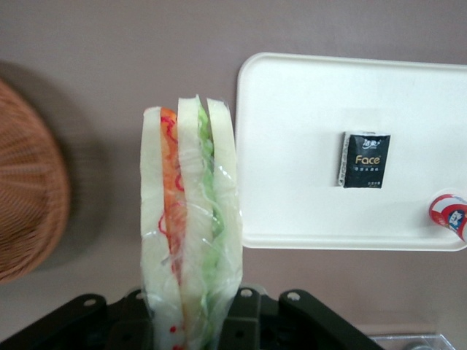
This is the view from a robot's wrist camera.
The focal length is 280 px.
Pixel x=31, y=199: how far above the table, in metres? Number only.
0.015

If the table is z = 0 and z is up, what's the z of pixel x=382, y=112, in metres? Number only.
0.000

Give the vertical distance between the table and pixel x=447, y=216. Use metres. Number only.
0.033

